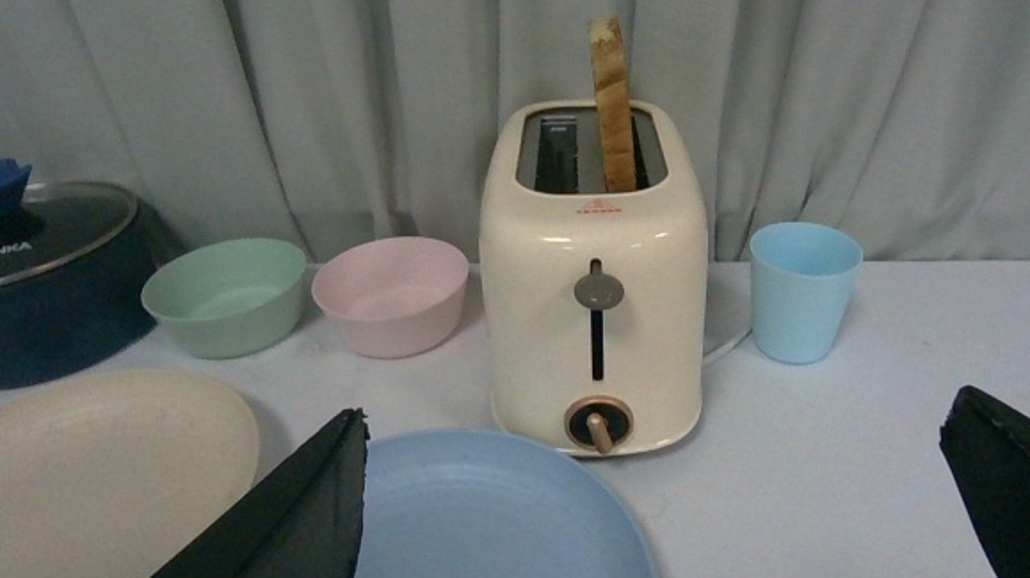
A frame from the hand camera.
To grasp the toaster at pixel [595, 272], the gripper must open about 4.6 inches.
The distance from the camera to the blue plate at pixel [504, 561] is 14.4 inches.
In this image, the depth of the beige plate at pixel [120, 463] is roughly 16.7 inches.
